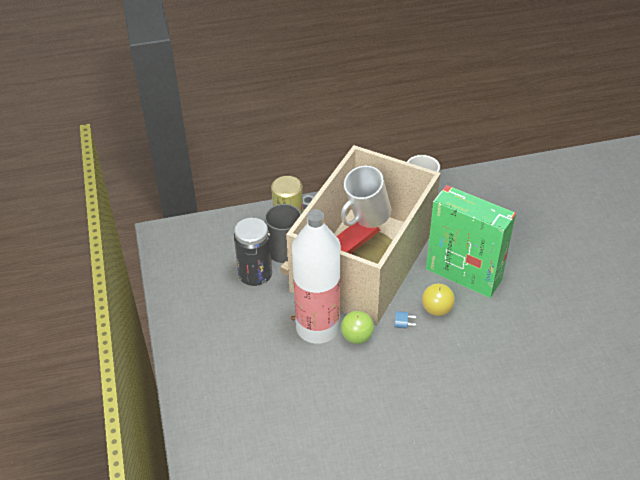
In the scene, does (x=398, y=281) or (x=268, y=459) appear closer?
(x=268, y=459)

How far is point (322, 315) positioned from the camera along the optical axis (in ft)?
5.456

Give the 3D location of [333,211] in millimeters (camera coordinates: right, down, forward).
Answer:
(29, -61, 1877)

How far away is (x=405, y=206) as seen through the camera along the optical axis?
1917mm

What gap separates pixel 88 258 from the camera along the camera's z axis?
3123 millimetres

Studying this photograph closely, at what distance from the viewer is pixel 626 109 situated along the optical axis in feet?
12.085

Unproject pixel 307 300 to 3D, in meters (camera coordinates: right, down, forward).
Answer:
(-0.023, 0.113, 1.635)

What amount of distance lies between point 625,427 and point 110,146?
2.525m

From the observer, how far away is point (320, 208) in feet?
5.896

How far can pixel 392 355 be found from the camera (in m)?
1.702

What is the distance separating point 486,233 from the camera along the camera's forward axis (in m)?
1.688

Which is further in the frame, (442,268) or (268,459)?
(442,268)

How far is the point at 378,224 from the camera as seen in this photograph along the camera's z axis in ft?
5.999

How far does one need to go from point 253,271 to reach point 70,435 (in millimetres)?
1156

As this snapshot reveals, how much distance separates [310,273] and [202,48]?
2.686 metres

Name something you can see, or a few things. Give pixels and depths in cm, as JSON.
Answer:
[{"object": "jar", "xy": [253, 251], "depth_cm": 174.8}, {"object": "block", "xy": [355, 237], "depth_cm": 185.1}]

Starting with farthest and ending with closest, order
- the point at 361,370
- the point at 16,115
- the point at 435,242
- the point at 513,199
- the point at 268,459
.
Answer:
the point at 16,115 > the point at 513,199 > the point at 435,242 > the point at 361,370 > the point at 268,459

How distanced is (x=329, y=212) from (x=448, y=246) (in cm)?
26.4
